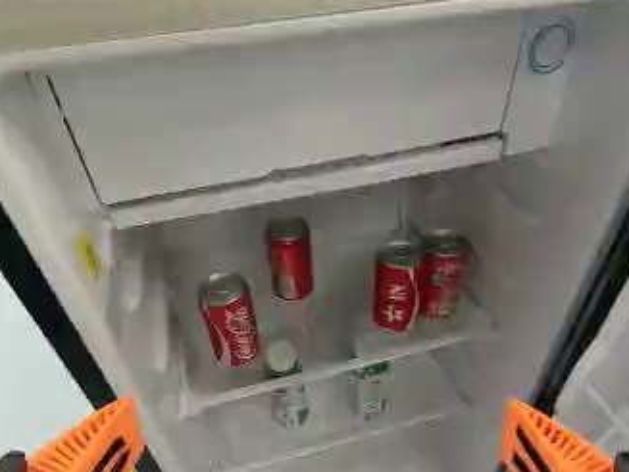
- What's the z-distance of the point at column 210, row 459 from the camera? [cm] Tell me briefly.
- Close to 59.3 centimetres.
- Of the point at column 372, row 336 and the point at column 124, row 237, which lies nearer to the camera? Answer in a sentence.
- The point at column 124, row 237 sits closer.
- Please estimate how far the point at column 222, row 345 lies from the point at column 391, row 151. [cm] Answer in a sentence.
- The distance is about 28.5 centimetres.
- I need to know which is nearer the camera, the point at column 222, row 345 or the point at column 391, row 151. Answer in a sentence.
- The closer one is the point at column 391, row 151.
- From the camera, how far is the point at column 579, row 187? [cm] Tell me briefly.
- About 40.4 centimetres from the camera.
